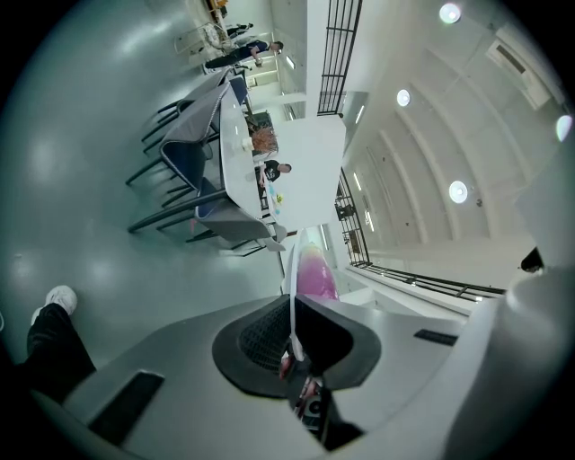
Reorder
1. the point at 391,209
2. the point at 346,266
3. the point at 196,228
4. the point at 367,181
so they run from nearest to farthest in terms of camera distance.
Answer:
the point at 196,228 < the point at 346,266 < the point at 391,209 < the point at 367,181

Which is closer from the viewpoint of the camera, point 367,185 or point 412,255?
point 412,255

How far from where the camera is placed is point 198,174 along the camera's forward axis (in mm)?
819

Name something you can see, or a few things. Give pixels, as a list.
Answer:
- eggplant [314, 274]

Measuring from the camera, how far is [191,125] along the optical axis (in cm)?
44.2

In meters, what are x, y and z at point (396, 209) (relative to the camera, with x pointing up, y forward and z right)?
(0.900, 5.406, 5.042)

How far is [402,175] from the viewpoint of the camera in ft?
15.048

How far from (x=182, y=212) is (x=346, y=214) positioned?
5.579 m

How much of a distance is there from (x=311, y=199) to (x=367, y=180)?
5.231 meters

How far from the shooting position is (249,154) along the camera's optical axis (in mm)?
1180

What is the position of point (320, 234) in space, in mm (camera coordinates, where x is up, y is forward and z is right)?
(-235, 6090, 1408)

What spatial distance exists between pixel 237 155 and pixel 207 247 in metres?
1.123

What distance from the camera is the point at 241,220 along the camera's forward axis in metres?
0.744

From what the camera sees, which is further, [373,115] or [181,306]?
[373,115]

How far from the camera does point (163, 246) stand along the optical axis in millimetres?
828

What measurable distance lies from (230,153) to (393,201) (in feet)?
23.729

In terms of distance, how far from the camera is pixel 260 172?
8.038 ft

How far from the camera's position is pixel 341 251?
16.909 ft
